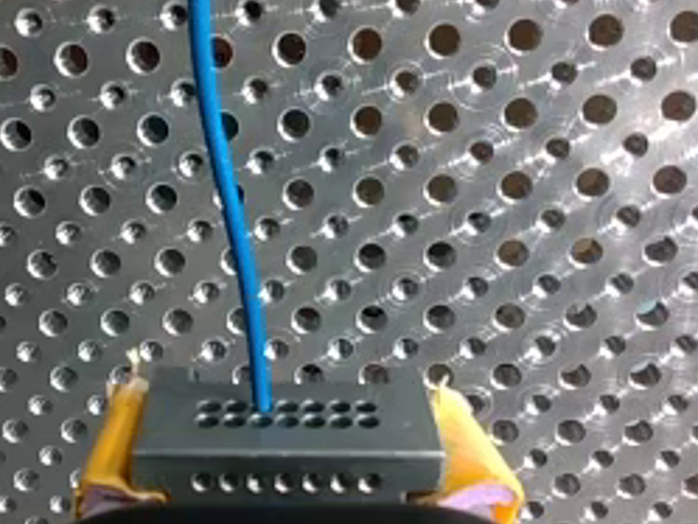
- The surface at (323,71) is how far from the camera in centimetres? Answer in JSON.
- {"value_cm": 22.9}
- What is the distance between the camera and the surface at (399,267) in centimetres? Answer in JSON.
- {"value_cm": 25.0}
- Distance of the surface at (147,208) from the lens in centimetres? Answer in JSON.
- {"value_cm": 24.5}
